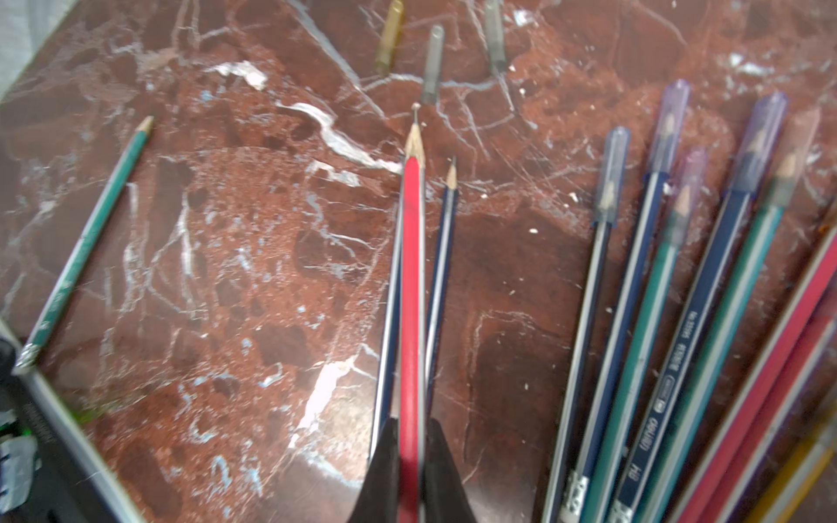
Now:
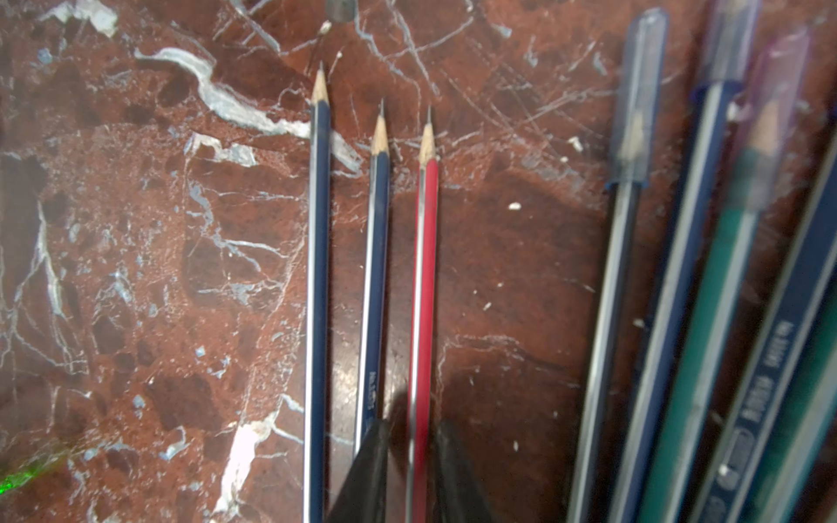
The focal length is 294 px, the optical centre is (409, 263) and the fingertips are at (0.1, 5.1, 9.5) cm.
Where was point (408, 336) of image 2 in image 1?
[457, 308]
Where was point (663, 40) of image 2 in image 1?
[626, 144]
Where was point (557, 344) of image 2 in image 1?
[557, 320]
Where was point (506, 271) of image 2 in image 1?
[526, 271]
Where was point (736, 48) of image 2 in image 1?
[666, 154]
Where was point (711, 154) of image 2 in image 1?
[652, 212]
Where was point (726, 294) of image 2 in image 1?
[659, 294]
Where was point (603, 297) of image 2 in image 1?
[586, 292]
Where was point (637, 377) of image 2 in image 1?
[606, 344]
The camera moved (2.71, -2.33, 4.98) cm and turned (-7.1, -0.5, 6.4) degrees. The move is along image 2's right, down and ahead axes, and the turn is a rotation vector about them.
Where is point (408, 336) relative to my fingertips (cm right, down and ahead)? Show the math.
Match in image 1: (457, 308)
Lens distortion: small
With the camera's turn undone = (457, 308) rotated by (7.1, 0.5, -6.4) degrees = (462, 266)
Shift in y = 266 - 336 = -70 px
Pixels from centre = 266 - 263 = 3 px
Depth = (focal length * move down - pixels from centre * move ahead) / shift = (294 * (-2.33) - 3 * 4.98) / (-70) = (-685.02 - 14.94) / (-70) = -699.96 / (-70) = 10.0 cm
Right of the camera ~ 0.0 cm
Down from the camera ~ 2.3 cm
Offset = (right, down, depth) - fingertips = (0.0, 2.3, 10.0) - (0.1, 5.1, 9.5) = (-0.1, -2.8, 0.5) cm
Would closing now pinch that exact spot? no
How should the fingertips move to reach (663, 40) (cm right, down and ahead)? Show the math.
Match in image 1: (626, 144)
Lens distortion: small
With the camera's turn undone = (626, 144) rotated by (7.1, 0.5, -6.4) degrees = (627, 72)
Shift in x = 627 - 663 = -36 px
Pixels from centre = 627 - 409 = 218 px
Depth = (focal length * move right - pixels from centre * move ahead) / shift = (294 * 2.71 - 218 * 4.98) / (-36) = (796.74 - 1085.64) / (-36) = -288.9 / (-36) = 8.0 cm
Right of the camera ~ 7.0 cm
Down from the camera ~ -5.7 cm
Offset = (right, down, depth) - fingertips = (7.0, -5.7, 8.0) - (0.1, 5.1, 9.5) = (6.9, -10.8, -1.5) cm
Would closing now pinch that exact spot? no
